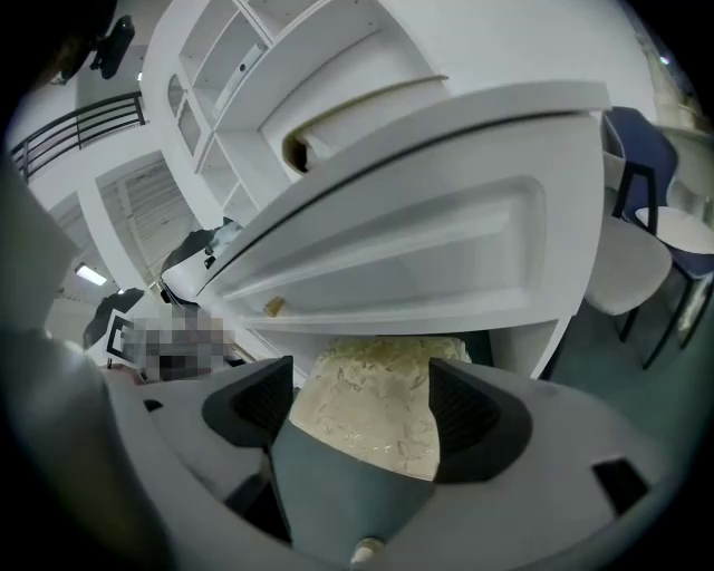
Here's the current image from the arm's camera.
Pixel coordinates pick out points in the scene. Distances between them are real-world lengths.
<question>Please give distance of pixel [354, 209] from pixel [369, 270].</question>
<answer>0.046 m</answer>
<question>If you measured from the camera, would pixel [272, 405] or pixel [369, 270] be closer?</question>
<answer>pixel [272, 405]</answer>
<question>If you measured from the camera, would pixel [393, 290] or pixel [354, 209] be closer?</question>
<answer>pixel [354, 209]</answer>
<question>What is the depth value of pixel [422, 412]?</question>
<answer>0.219 m</answer>
